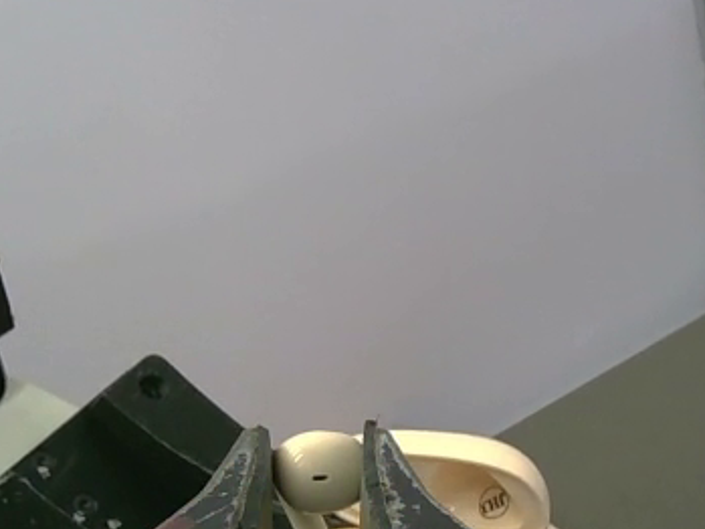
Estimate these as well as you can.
Query: Check whether the distance from the camera to the spot at pixel (87, 99) is below 100 cm. Answer in JSON.
Result: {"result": true}
Query: Check whether the distance from the camera to the spot at pixel (629, 91) is below 100 cm. Answer in JSON.
Result: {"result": true}
Query: Check whether the distance from the camera to the spot at pixel (431, 217) is below 200 cm. Answer in JSON.
Result: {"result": true}
Query: Check whether the distance from the camera to the spot at pixel (275, 19) is below 30 cm. Answer in JSON.
Result: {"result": false}
Query: Check whether the distance from the camera to the spot at pixel (352, 334) is below 130 cm. Answer in JSON.
Result: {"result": true}
Query: Check whether the distance from the camera to the spot at pixel (380, 473) is below 20 cm. Answer in JSON.
Result: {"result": true}
Query: what is distance of the spot at pixel (443, 394) to the camera
(Unit: centimetres) Answer in JSON.
Result: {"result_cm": 73.3}
Query: What's the distance between the spot at pixel (443, 394) and the spot at pixel (87, 99) in centimetres? Answer in JSON.
Result: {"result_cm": 39.7}
